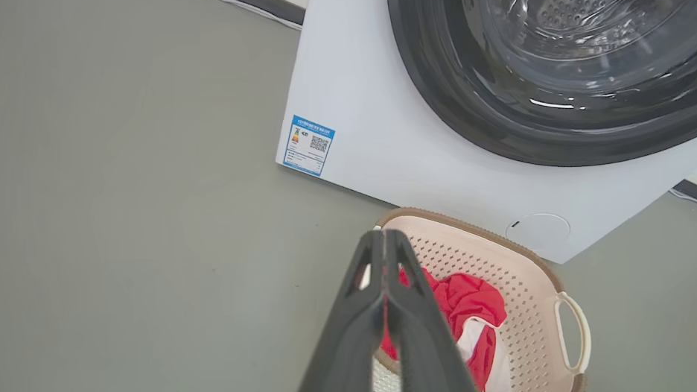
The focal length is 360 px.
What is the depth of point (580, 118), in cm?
48.7
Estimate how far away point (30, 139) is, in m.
0.539
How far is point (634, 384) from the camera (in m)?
0.628
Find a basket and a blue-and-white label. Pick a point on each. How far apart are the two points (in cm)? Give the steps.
Basket: pixel (455, 248), depth ≈ 56.5 cm
Blue-and-white label: pixel (310, 136), depth ≈ 59.4 cm
Difference across the image ≈ 29.3 cm
Depth difference = 59.4 - 56.5 = 2.9 cm
Distance = sqrt(difference across the image^2 + depth difference^2) = sqrt(29.3^2 + 2.9^2) = 29.4 cm
